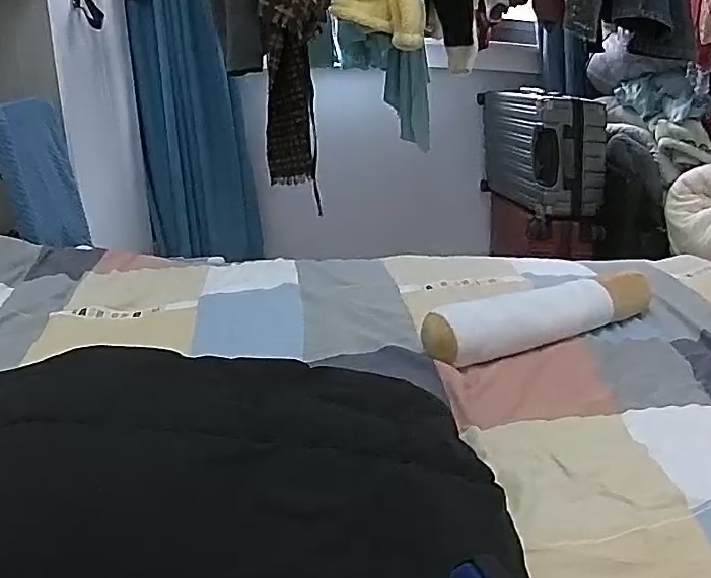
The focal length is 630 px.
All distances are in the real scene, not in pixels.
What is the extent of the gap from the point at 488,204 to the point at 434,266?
1.61 meters

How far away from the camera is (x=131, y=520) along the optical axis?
32.1 cm

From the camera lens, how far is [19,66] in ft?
4.90

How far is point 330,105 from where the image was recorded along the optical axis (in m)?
2.49

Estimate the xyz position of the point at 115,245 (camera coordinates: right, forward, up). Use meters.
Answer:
(-0.800, 1.995, 0.158)

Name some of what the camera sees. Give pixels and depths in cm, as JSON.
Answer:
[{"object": "folded black padded garment", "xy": [149, 523], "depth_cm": 32.2}]

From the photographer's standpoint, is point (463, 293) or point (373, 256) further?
point (373, 256)

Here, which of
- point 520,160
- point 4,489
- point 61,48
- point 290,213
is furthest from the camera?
point 290,213

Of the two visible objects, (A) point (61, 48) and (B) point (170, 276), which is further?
(A) point (61, 48)

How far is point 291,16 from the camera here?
4.343 feet

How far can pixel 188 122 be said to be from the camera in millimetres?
2326

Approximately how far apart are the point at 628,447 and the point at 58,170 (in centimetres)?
144.6

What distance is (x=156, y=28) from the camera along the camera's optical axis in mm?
2195

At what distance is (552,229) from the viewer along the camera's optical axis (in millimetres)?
2114

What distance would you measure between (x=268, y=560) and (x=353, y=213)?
7.864 ft

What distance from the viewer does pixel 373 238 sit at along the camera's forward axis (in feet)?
8.92

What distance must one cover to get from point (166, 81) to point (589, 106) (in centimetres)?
154.7

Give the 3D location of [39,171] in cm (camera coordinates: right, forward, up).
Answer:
(-74.4, 135.7, 30.6)
